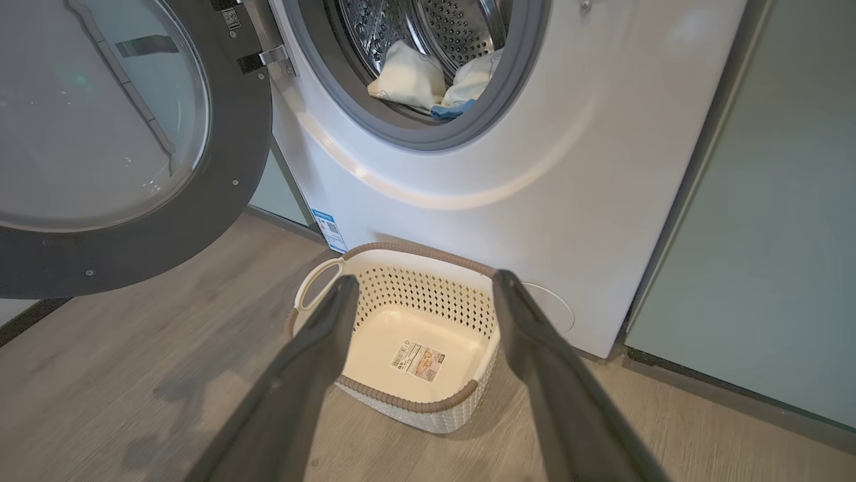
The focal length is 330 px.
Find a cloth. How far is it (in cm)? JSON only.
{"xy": [408, 84], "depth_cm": 47.2}
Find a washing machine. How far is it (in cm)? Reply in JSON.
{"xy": [399, 169], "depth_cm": 48.4}
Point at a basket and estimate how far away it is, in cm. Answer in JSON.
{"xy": [426, 330], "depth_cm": 59.1}
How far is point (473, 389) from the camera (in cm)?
34.4
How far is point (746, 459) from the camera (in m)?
0.386
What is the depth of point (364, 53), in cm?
48.5
